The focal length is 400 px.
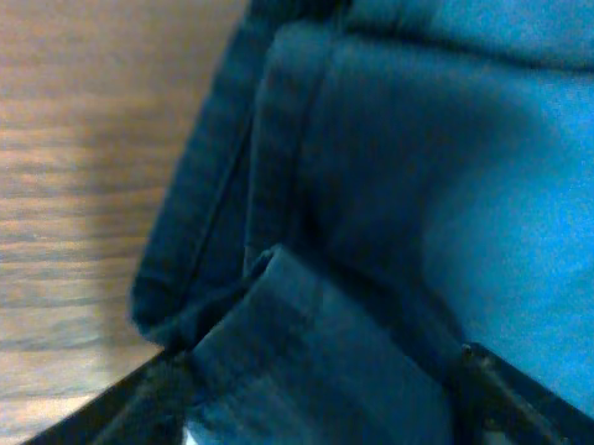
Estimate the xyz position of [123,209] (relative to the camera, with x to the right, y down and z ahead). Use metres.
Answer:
(-0.044, -0.003, 0.105)

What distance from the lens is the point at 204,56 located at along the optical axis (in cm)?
10.4

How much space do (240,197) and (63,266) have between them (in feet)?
0.16

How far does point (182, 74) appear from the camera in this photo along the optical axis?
104 millimetres

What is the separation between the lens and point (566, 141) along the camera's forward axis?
101 millimetres

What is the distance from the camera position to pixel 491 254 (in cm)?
10.4

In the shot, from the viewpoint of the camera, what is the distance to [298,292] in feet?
0.26

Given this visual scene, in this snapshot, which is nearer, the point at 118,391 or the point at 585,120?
the point at 118,391

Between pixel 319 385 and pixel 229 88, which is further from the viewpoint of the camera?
pixel 229 88

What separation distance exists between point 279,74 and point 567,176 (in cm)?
8.1

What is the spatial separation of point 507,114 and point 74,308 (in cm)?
12.1

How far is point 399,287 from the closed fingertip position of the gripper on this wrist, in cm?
2.8

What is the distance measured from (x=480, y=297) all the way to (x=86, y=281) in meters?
0.10

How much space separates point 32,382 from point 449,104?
12.8 centimetres

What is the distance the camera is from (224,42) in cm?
10.4

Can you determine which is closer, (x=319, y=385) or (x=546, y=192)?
(x=319, y=385)

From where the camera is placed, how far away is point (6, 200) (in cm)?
10.3

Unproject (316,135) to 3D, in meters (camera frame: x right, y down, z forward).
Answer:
(0.005, -0.022, 0.101)

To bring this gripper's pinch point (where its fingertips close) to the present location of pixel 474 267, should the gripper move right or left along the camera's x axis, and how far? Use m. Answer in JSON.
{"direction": "right", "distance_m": 0.042}

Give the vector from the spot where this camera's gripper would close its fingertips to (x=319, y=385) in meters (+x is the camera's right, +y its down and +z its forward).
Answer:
(-0.002, -0.003, -0.018)

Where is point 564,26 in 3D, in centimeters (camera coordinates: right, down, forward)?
(7.2, -5.3, 10.2)

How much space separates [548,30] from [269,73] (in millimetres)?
75

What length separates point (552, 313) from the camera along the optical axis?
10.6 centimetres

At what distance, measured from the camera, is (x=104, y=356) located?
107mm
